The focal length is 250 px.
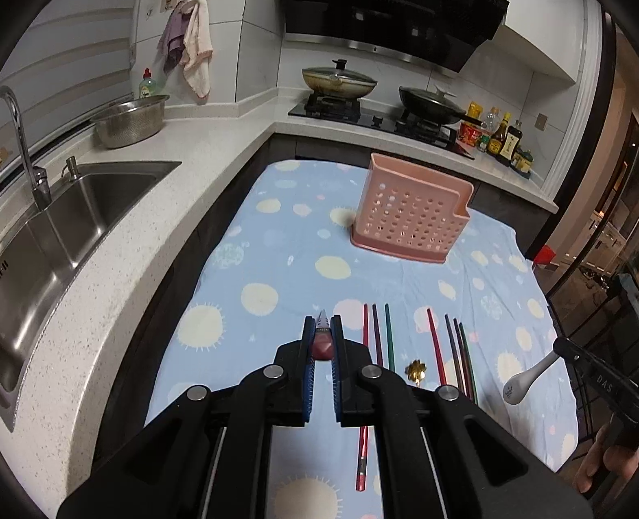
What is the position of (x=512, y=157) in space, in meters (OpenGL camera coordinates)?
(1.018, 0.540, -0.946)

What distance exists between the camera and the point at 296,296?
1.085ft

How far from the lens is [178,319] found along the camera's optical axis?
11.85 inches

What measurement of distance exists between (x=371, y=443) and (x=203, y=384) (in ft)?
0.626

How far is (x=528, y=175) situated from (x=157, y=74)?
176.1cm

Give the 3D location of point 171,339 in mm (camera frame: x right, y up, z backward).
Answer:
(-198, -106, -280)

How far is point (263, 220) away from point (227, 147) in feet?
0.798

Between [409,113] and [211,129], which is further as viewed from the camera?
[409,113]

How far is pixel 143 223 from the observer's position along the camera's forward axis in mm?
295

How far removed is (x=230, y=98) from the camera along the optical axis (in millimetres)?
673

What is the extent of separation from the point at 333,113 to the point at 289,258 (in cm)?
78.0

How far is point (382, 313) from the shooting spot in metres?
0.330

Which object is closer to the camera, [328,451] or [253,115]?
[328,451]

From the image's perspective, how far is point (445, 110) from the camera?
0.786m

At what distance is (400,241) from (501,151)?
1.121m

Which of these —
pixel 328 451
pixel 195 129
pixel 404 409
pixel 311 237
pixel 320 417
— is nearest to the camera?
pixel 404 409

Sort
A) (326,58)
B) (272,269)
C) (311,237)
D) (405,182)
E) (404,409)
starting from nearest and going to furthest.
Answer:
(404,409) → (405,182) → (272,269) → (311,237) → (326,58)

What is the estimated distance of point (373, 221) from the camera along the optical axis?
0.384 meters

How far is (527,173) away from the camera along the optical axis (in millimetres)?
938

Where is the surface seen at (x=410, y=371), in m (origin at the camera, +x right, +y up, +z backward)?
(0.108, -0.135, -0.266)

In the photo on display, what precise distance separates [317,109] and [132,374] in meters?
1.020

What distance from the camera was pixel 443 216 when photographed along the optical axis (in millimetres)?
356

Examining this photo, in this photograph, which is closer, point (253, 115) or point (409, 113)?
point (253, 115)
